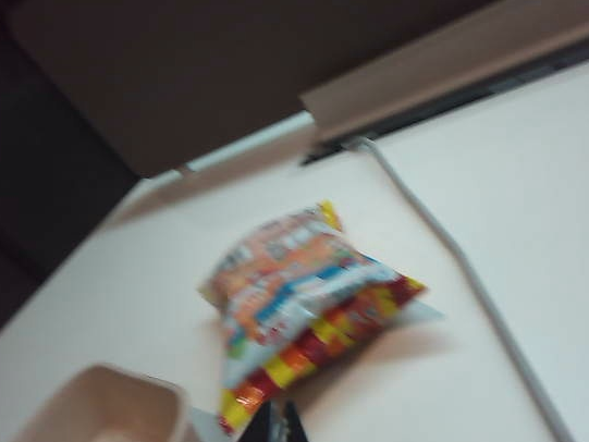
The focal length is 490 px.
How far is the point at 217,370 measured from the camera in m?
0.392

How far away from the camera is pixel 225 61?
693 millimetres

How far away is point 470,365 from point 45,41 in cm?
78.2

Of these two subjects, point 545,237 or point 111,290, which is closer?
point 545,237

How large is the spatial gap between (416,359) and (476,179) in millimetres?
171

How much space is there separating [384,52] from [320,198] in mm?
218

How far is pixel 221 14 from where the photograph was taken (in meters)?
0.645

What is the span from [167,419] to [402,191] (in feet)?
0.861

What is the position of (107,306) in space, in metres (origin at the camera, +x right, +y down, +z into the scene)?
(-0.231, 0.106, 0.629)

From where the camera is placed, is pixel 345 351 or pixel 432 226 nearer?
pixel 345 351

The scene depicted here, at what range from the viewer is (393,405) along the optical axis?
0.887ft

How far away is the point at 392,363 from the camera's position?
0.963 feet

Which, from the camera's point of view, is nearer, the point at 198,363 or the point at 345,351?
the point at 345,351

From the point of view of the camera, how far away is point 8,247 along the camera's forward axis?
2943mm

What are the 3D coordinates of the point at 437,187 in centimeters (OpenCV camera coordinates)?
(12.0, -2.8, 41.0)

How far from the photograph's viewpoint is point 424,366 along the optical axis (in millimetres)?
279

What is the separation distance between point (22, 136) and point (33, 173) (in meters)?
0.240

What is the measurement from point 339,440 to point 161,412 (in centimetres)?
13.5

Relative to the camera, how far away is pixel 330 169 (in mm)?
568

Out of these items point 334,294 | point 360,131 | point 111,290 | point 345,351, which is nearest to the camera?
point 334,294

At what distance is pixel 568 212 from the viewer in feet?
0.994

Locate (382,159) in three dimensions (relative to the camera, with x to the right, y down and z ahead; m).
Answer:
(0.090, -0.063, 0.499)

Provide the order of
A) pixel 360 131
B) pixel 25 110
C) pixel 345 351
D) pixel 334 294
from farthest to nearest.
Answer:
pixel 25 110 → pixel 360 131 → pixel 345 351 → pixel 334 294
